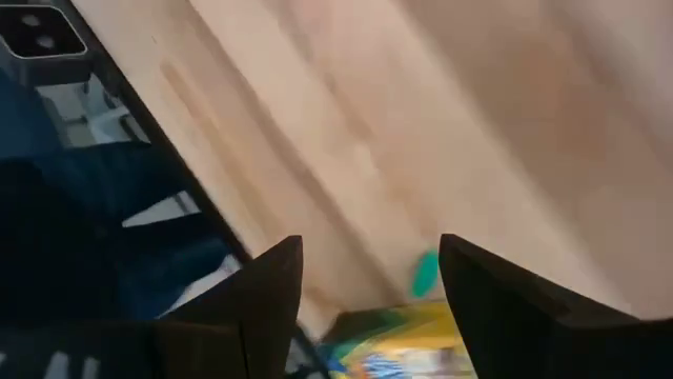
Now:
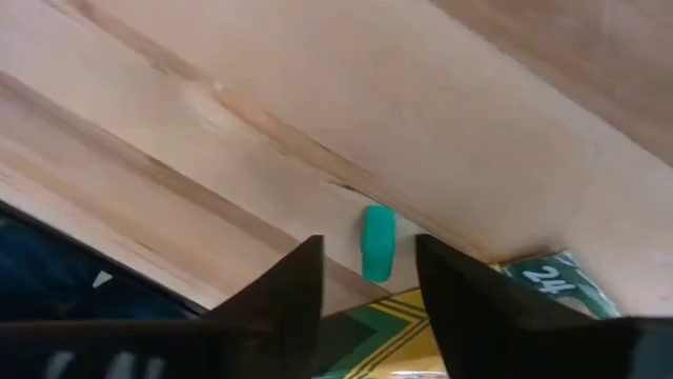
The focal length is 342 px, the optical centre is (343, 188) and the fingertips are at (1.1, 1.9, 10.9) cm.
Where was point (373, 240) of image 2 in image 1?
[422, 271]
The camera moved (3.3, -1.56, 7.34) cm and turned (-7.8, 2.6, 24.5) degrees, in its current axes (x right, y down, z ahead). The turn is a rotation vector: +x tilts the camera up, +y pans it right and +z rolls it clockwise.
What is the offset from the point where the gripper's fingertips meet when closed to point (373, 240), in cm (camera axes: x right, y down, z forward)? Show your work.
In image 1: (422, 271)
Lens distortion: small
Corrected for the turn = (422, 271) rotated by (7.8, -2.6, -24.5) degrees = (422, 188)
Disparity in y = 188 - 240 = -52 px
Pixels from centre = 188 - 188 = 0 px
Depth = (focal length * move down - pixels from centre * move ahead) / disparity = (342 * (-1.56) - 0 * 7.34) / (-52) = (-533.52 - 0) / (-52) = -533.52 / (-52) = 10.3 cm
Right of the camera = (x - centre x) * depth / focal length = (373 - 343) * 10.3 / 342 = 0.9 cm
Down from the camera = (y - centre y) * depth / focal length = (240 - 188) * 10.3 / 342 = 1.6 cm
From the fingertips = (right, down, depth) - fingertips = (0.9, 1.6, 10.3) - (1.1, 1.9, 10.9) = (-0.2, -0.3, -0.6) cm
Between the fingers? yes
